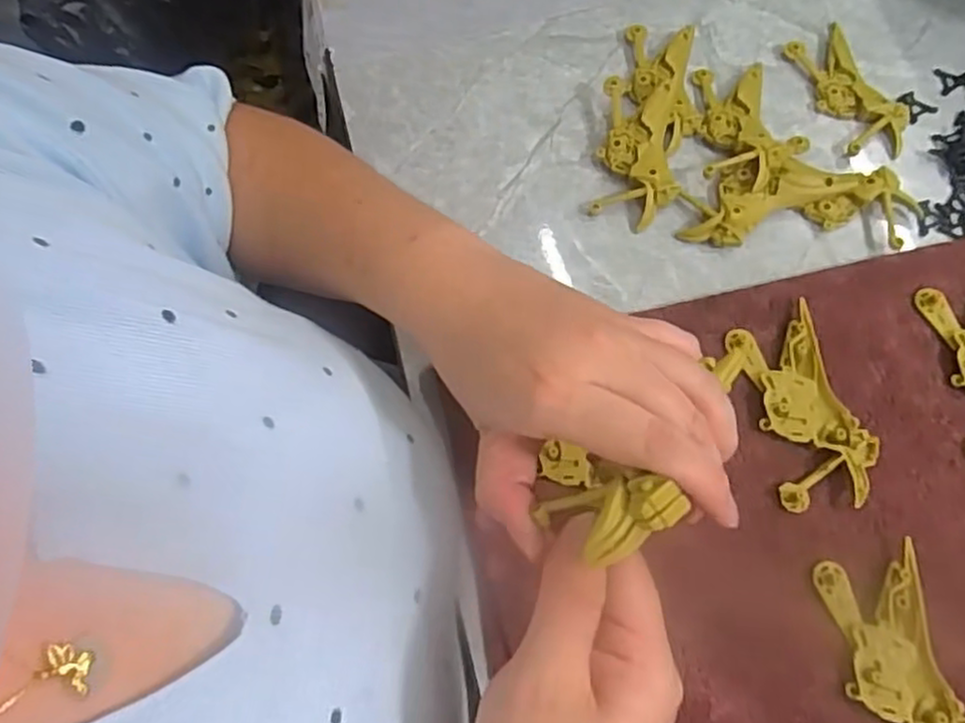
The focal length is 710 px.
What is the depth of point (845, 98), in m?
0.461
